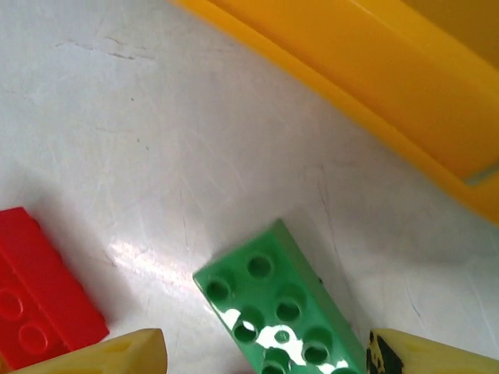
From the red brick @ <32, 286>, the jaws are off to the right as seen in the photo.
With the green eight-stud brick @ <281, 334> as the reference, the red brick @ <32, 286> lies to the left in the picture.
